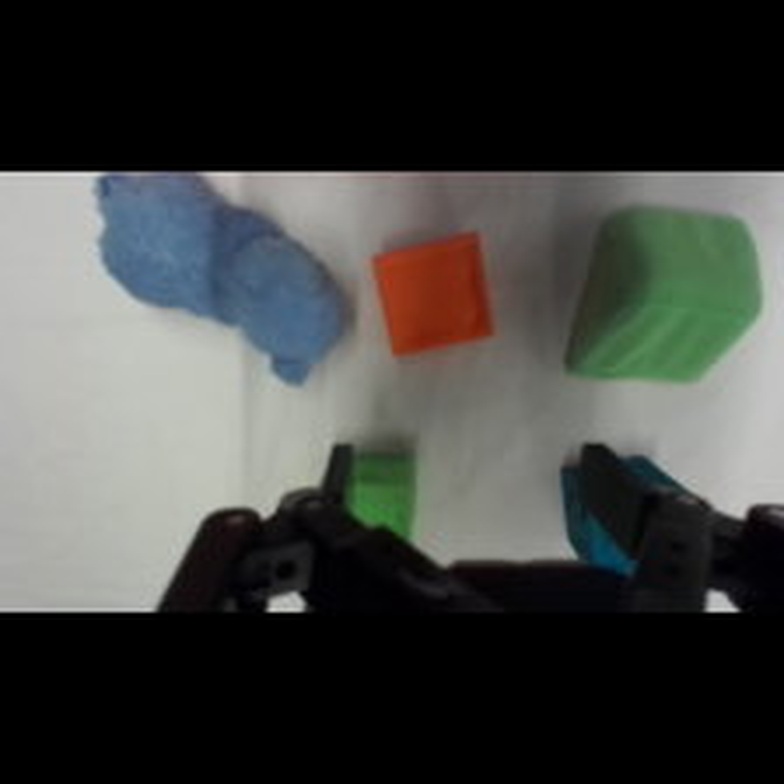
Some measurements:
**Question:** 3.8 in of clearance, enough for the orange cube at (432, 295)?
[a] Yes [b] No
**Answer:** a

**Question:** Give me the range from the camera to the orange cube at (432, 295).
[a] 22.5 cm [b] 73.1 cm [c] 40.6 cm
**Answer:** a

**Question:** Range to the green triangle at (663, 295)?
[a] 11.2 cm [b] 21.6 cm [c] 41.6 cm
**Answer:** b

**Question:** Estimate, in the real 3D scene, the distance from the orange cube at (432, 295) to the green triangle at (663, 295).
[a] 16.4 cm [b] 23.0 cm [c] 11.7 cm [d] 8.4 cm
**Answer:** c

